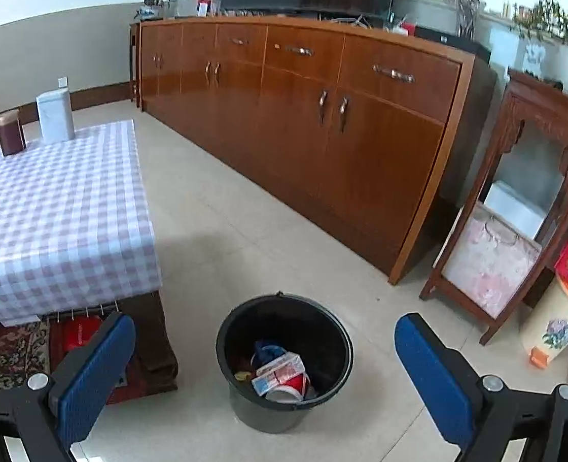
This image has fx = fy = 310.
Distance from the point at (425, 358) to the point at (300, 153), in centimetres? ~111.0 cm
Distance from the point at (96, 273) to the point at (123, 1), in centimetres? ~284.9 cm
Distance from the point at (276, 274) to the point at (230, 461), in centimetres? ~58.8 cm
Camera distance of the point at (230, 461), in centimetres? ~51.2 cm
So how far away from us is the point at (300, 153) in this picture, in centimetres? ~114.6 cm
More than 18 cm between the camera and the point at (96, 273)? Yes
